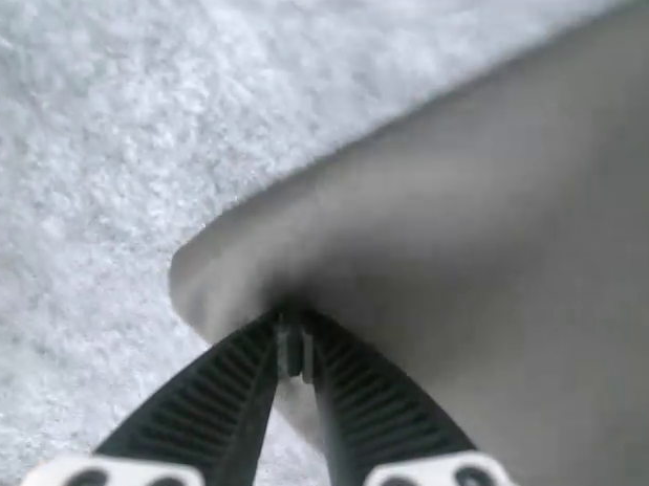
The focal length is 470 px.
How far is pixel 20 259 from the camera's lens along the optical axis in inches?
5.83

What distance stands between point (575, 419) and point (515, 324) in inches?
1.97

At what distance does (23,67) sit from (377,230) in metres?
0.097

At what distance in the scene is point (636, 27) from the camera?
101 millimetres

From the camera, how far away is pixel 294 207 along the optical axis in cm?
12.4

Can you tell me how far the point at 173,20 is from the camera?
108 millimetres

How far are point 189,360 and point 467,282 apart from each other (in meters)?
0.097

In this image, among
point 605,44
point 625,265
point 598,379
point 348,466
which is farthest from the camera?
point 598,379

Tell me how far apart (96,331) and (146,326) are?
18 millimetres

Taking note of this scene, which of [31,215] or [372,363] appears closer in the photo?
[372,363]

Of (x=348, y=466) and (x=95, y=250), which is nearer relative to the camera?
(x=348, y=466)

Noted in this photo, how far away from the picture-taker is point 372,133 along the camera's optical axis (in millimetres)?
117

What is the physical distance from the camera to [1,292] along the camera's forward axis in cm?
15.6

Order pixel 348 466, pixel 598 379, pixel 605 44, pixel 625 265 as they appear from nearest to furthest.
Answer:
pixel 348 466, pixel 605 44, pixel 625 265, pixel 598 379

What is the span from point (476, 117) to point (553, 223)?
3.7cm

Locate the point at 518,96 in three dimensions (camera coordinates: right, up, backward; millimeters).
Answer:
(45, 34, -109)

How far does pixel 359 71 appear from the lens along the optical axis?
110 mm

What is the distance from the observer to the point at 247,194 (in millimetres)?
129

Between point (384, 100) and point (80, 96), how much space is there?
76 mm

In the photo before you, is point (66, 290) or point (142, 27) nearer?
point (142, 27)

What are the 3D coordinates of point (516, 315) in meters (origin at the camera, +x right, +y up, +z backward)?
(0.057, -0.022, -0.140)

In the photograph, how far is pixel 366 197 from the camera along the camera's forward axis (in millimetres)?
122

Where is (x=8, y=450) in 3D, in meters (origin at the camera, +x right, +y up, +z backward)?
(-0.137, -0.090, -0.206)
